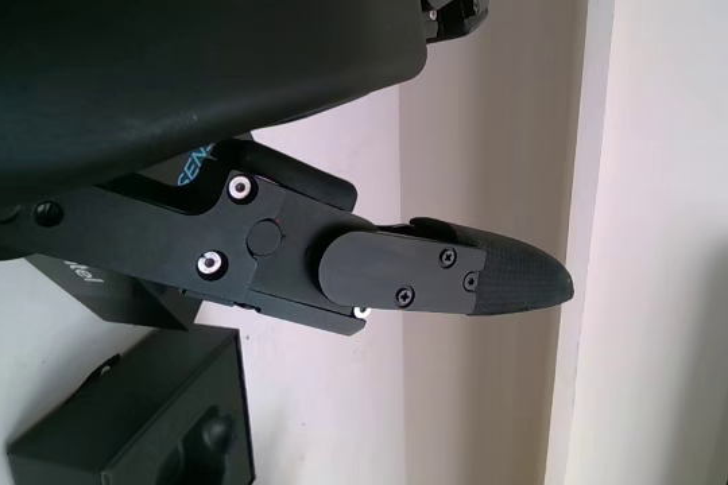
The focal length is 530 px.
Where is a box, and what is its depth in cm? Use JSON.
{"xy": [155, 443], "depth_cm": 12.6}
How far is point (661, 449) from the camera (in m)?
0.488
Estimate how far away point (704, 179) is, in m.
0.417
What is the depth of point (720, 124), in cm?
40.5
